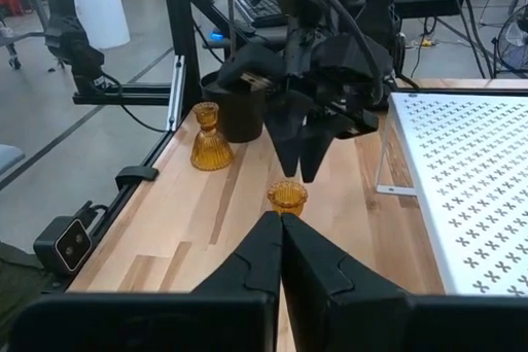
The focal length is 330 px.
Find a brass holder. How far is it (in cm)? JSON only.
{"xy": [212, 155], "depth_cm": 51.1}
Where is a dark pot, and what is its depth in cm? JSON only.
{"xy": [242, 104], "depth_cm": 52.8}
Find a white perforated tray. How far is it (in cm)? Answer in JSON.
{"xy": [489, 145], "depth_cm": 27.6}
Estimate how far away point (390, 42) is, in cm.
56.2
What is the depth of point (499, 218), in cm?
20.7
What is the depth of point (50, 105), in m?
3.035
